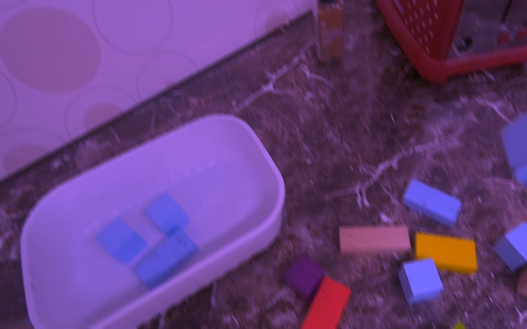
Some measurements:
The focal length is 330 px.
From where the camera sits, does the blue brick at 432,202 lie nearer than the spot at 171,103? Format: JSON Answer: {"value": true}
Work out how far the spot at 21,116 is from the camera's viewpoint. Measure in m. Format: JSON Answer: {"value_m": 0.500}
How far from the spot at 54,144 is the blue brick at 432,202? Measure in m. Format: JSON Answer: {"value_m": 0.534}
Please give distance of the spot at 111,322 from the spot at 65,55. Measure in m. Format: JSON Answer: {"value_m": 0.350}
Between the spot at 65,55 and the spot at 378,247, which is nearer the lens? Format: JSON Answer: {"value": "spot at 378,247"}
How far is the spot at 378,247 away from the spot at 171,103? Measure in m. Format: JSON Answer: {"value_m": 0.368}
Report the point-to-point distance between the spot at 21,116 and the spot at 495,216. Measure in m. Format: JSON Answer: {"value_m": 0.615}
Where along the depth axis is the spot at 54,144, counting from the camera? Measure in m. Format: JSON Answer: {"value_m": 0.543}
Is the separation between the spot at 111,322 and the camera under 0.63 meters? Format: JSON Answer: {"value": true}
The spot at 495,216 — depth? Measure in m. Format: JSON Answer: {"value_m": 0.335}
